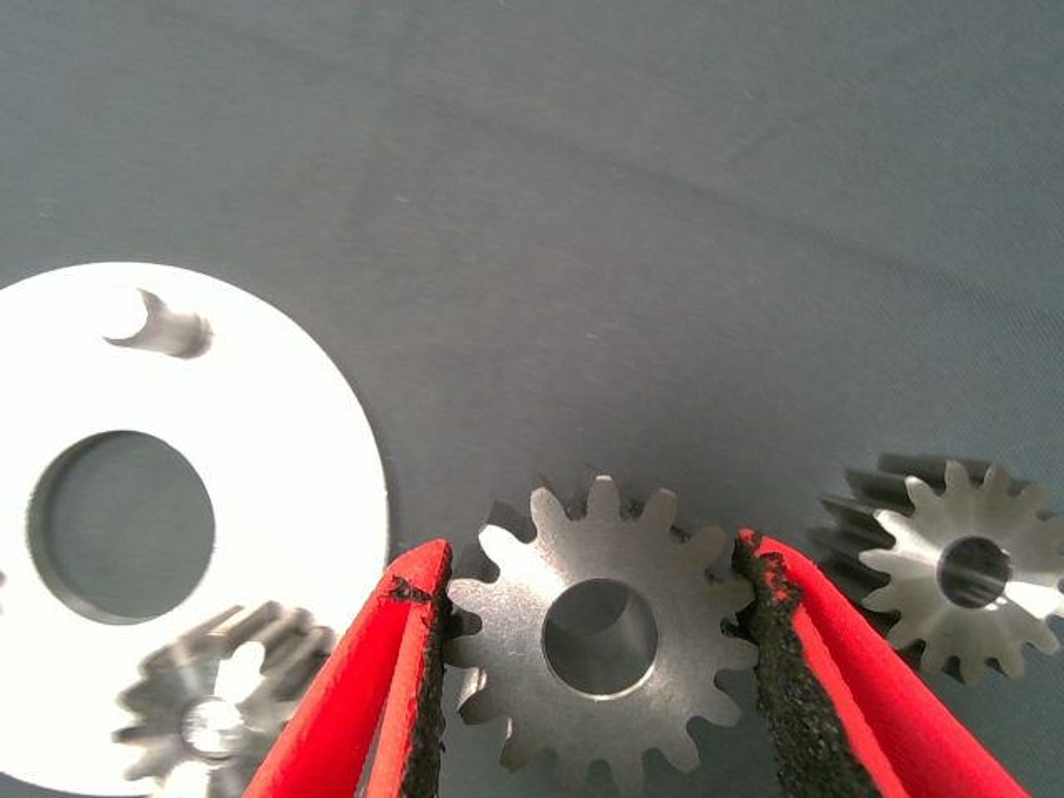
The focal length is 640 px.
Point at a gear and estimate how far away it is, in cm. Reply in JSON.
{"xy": [597, 635], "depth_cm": 9.0}
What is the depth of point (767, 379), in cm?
16.5
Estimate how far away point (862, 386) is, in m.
0.164
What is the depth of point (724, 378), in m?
0.165
